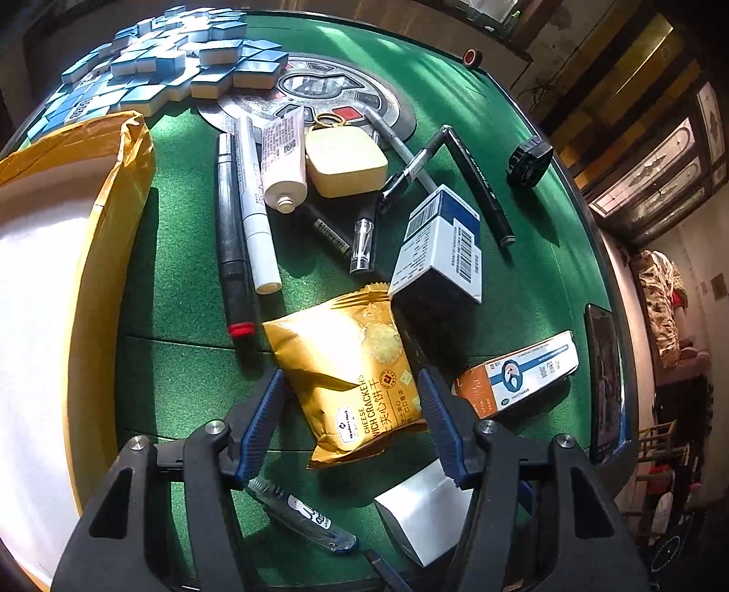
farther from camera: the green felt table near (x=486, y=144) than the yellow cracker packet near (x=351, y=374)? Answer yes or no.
yes
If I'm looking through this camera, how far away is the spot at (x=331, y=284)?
The spot at (x=331, y=284) lies at roughly 6.0 in from the camera.
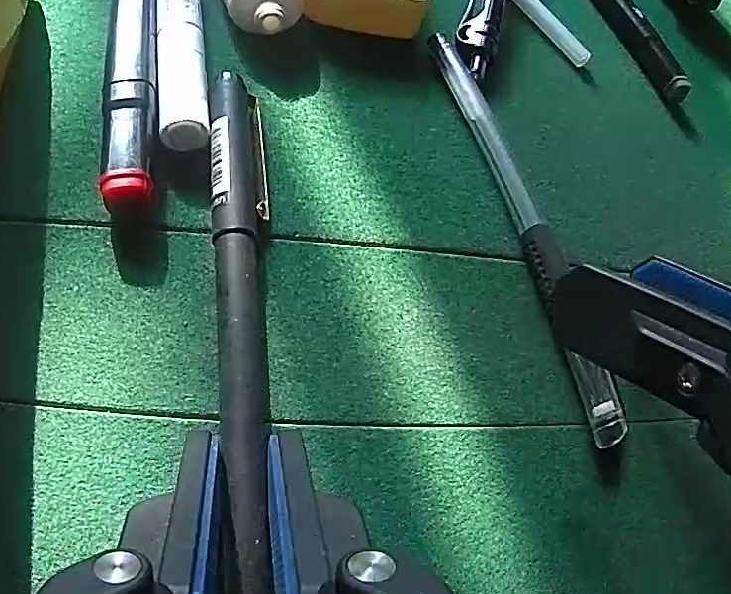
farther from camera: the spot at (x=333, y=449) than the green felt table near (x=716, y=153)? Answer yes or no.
no
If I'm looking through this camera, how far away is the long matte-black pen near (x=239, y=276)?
The long matte-black pen near (x=239, y=276) lies at roughly 5.3 in from the camera.
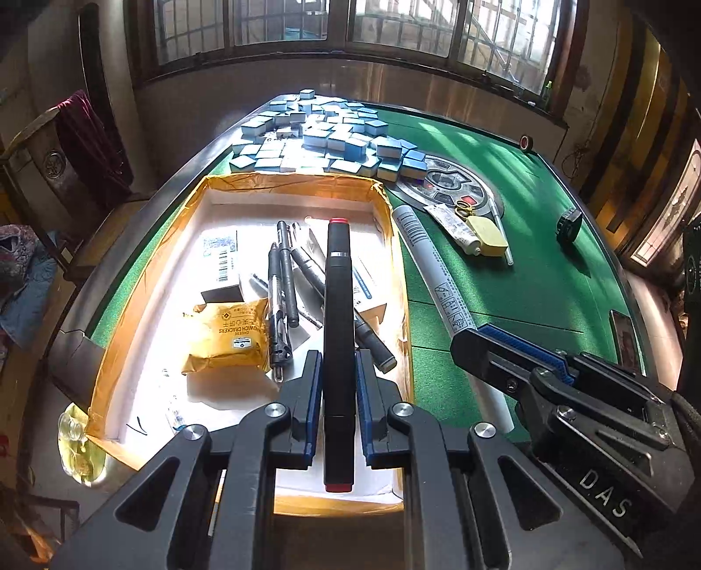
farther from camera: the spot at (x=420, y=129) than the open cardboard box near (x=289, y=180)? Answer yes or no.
yes
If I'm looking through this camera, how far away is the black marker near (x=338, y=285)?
The black marker near (x=338, y=285) lies at roughly 5.4 in from the camera.
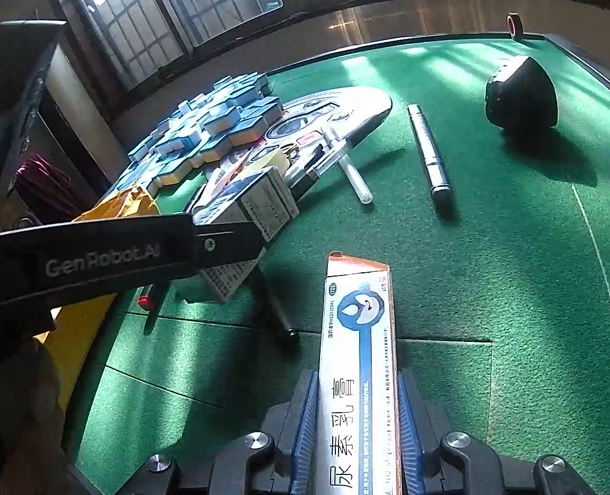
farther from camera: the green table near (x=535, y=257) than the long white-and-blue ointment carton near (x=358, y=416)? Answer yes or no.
yes
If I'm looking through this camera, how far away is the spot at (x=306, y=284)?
The spot at (x=306, y=284) lies at roughly 7.2 in from the camera.
